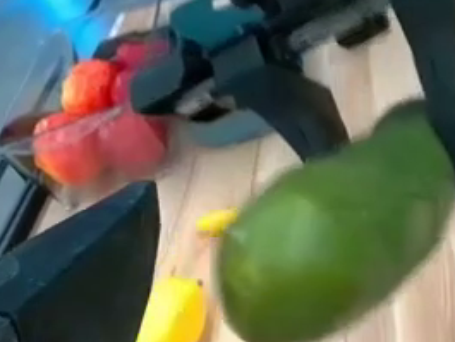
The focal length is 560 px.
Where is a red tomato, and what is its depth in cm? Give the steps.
Pixel: (64, 143)
Endpoints: (67, 114), (67, 184)
Span in the image = 184 - 114 = 70 px
Real span ≈ 7.0 cm
Depth = focal length · real span / span in the image = 560 · 7.0 / 70 = 56.0 cm
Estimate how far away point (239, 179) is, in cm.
51.2
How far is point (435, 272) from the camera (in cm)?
37.1
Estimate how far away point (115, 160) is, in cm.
54.3
